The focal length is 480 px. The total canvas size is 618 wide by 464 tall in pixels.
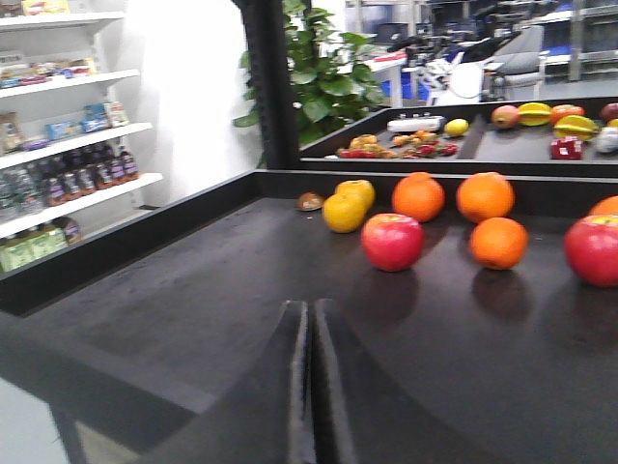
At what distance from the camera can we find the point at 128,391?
0.476 meters

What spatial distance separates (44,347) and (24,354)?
0.227ft

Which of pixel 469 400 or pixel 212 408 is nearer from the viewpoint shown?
pixel 212 408

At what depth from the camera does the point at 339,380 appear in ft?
0.266

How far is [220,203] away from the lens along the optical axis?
1140 mm

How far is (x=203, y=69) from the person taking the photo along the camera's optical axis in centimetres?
266.6

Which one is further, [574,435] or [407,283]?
[407,283]

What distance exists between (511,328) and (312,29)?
242.9 cm

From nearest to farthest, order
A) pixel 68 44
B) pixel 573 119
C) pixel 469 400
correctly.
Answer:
pixel 469 400
pixel 573 119
pixel 68 44

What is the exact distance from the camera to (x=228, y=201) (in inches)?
45.65

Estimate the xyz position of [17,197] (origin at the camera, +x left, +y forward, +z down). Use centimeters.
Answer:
(142.1, 237.3, -9.5)

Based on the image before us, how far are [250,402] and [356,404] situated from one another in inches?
0.64

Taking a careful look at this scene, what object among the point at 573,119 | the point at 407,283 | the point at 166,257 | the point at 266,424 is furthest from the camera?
the point at 573,119

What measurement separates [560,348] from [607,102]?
3.967ft

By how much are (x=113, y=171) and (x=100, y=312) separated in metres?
2.088

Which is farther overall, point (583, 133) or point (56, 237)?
point (56, 237)

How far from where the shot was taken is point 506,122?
5.013ft

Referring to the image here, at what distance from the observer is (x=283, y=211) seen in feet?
3.682

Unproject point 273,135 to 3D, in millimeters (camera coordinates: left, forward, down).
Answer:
(86, 1217, -207)

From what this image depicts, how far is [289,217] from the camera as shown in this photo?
1074 mm

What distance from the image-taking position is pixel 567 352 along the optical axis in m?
0.531

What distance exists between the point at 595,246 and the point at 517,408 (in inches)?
10.53

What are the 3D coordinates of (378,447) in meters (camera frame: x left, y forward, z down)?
(-0.009, 0.062, 0.029)
